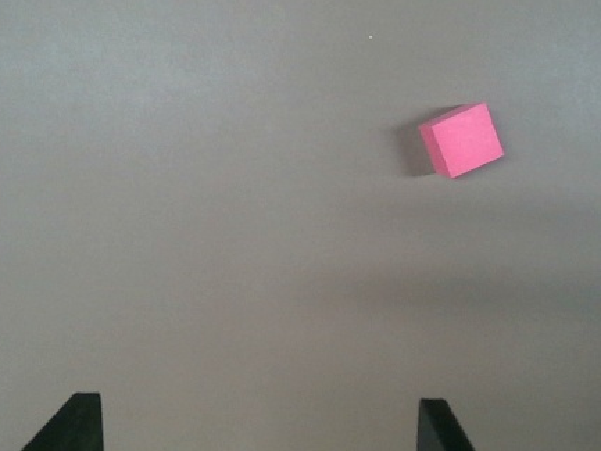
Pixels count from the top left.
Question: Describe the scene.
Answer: A single pink cube sits toward the upper right of a mostly bare, grayish-brown surface. Two dark gripper fingertips poke in at the bottom edge, one on the left and one right of center. Nothing is being held between them.

Question: The point at (195,164) is how far from the camera, in cm?
Answer: 61.5 cm

Question: i need the depth for the spot at (78,167)
Report lengths in cm.
Answer: 61.4 cm

Question: Estimate the distance from the camera to the spot at (455,254). Report lengths in cm.
Answer: 63.7 cm

Question: Could you estimate how far the red foam cube at (462,140) is from the camera, in cm?
Answer: 55.7 cm

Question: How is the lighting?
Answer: Dim and uneven, with soft shadows.

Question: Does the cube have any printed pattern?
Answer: No, its visible faces look plain, with no printed pattern.

